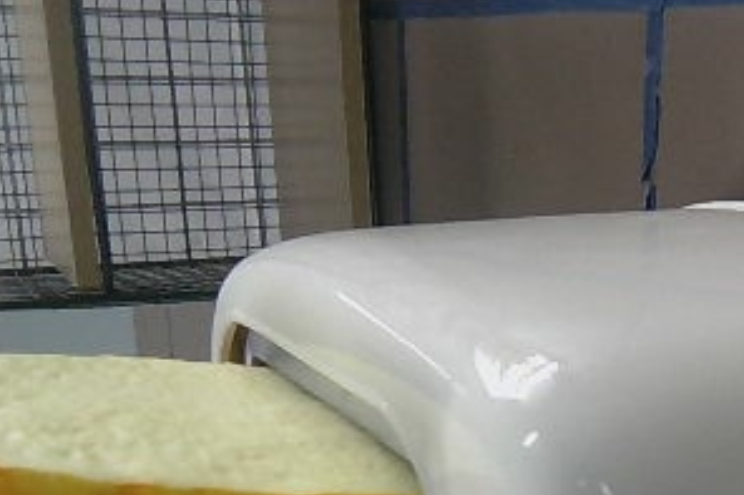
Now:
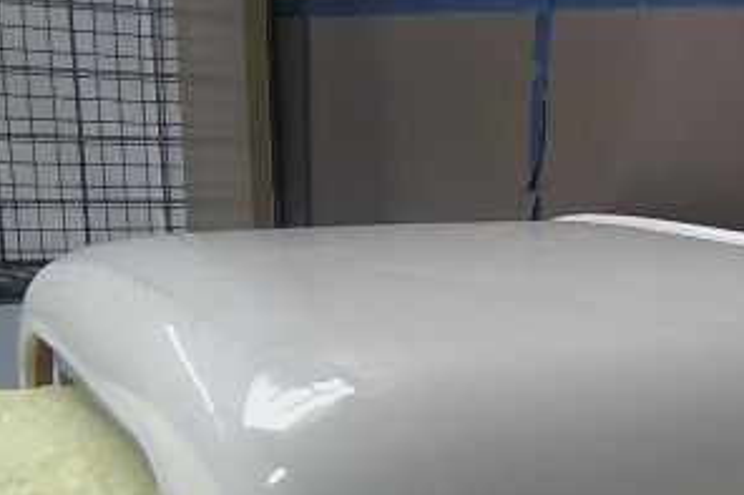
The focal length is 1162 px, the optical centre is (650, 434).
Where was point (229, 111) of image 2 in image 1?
[326, 113]
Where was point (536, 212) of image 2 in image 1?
[650, 202]
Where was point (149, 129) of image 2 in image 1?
[242, 132]
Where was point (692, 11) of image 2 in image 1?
out of view
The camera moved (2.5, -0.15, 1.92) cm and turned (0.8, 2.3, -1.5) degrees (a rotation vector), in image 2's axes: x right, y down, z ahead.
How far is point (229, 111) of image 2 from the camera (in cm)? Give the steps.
Same point in image 1: (326, 113)
Lens distortion: small
Without the rotation = (326, 113) rotated by (-0.8, -2.3, 1.5) degrees = (285, 118)
Shift in x = 285 − 229 = 56 px
Pixels from centre = 285 − 650 = -365 px
Depth = (focal length × move right − pixels from centre × move ahead) / shift = (1162 × 2.5 − (-365) × 1.92) / 56 = (2905 − (-700.8)) / 56 = 3605.8 / 56 = 64.4 cm
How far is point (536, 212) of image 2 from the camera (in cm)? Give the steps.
Same point in image 1: (650, 202)
Lens distortion: small
Without the rotation = (650, 202) rotated by (-0.8, -2.3, 1.5) degrees = (609, 218)
Shift in x = 609 − 536 = 73 px
Pixels from centre = 609 − 650 = -41 px
Depth = (focal length × move right − pixels from centre × move ahead) / shift = (1162 × 2.5 − (-41) × 1.92) / 73 = (2905 − (-78.72)) / 73 = 2983.72 / 73 = 40.9 cm
